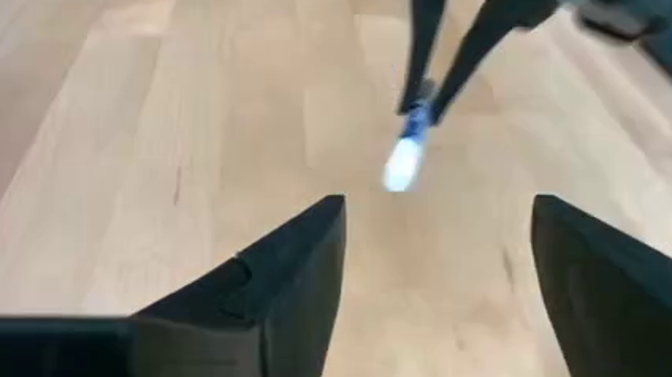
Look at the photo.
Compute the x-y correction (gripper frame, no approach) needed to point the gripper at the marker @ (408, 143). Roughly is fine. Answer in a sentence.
In gripper coordinates, pointing the fingers straight at the marker @ (408, 143) calls for a shift of 1 cm left and 3 cm down.
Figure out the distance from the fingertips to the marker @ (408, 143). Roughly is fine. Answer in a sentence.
Measured at the fingertips, my distance to the marker @ (408, 143) is 11 cm.
